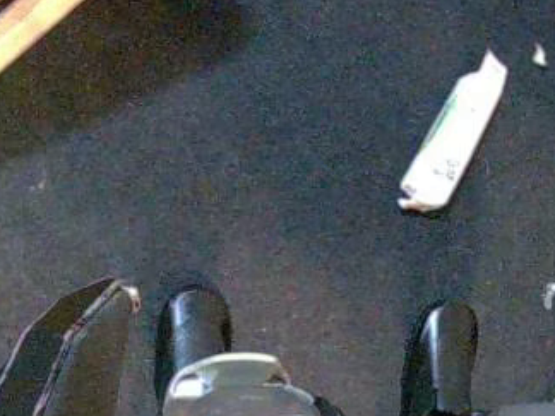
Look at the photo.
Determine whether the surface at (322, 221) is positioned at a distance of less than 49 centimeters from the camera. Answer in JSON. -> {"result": false}
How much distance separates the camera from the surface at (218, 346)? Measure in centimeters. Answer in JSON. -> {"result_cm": 64.1}
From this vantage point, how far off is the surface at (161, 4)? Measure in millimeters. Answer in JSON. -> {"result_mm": 653}
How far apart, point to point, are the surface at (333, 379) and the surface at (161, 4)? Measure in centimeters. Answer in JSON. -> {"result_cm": 39.9}
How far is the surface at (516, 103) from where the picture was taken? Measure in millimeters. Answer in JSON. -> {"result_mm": 736}
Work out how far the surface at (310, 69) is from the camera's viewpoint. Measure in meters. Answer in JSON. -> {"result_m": 0.688}
